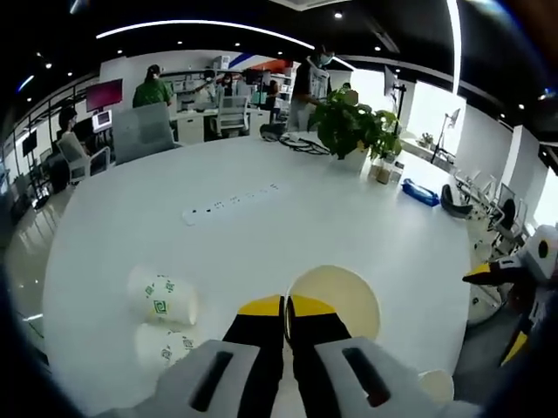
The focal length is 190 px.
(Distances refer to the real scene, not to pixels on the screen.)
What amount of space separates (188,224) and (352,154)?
61.5 centimetres

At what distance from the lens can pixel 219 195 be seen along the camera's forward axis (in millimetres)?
449

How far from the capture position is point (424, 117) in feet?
11.832

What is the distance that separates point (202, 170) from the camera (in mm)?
568

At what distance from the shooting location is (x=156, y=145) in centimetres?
101.5

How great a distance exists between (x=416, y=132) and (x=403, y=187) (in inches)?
203.58

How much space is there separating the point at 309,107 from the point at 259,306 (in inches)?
60.38

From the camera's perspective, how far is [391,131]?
1.836 feet

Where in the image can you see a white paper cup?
(436, 386)

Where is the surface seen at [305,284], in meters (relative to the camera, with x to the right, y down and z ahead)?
(0.015, 0.051, 0.115)

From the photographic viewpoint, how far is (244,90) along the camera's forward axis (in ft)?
10.902

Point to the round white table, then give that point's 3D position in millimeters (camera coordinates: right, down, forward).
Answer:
[349, 218], at (159, 24, 426)

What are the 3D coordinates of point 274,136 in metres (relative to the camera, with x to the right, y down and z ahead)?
(-0.050, -0.386, 0.936)

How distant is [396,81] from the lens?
1.450m

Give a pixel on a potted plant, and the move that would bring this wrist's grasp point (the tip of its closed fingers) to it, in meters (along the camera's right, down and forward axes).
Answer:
(353, 122), offset (0.235, -0.335, 0.409)

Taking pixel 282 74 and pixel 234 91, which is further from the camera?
pixel 282 74

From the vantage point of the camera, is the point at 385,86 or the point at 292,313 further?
the point at 385,86

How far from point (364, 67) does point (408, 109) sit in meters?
1.930

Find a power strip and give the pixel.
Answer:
(231, 203)

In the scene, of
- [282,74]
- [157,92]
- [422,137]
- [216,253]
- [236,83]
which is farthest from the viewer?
[282,74]

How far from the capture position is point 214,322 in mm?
197
